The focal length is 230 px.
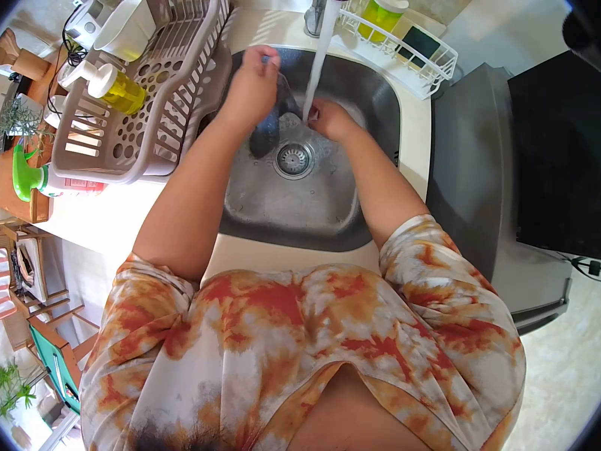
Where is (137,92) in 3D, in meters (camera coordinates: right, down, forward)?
(-0.296, -0.246, 0.293)

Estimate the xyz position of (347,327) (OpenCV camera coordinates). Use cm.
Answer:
(4.3, 9.3, 19.4)

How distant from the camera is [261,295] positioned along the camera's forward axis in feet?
0.676

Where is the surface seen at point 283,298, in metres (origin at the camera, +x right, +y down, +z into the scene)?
(-0.017, 0.071, 0.219)

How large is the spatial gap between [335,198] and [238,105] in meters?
0.406

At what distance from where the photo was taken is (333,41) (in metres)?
0.346

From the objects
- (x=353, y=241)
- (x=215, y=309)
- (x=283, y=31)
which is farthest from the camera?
(x=353, y=241)

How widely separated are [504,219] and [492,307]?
0.535ft

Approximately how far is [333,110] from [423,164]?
202 mm

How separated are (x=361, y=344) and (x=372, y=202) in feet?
0.752

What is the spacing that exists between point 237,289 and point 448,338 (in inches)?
8.03

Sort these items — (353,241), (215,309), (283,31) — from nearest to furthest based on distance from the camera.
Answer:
1. (215,309)
2. (283,31)
3. (353,241)

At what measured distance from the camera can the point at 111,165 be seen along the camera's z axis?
317mm

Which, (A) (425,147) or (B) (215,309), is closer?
(B) (215,309)

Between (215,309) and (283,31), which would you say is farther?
(283,31)

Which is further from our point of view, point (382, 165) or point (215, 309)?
point (382, 165)

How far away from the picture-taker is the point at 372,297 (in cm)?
21.3

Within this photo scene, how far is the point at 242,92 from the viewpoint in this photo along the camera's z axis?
0.763 feet

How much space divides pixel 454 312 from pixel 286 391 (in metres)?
0.168

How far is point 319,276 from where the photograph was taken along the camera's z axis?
10.11 inches

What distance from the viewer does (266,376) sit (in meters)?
0.136

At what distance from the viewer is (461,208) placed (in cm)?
36.0

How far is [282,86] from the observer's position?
0.285m
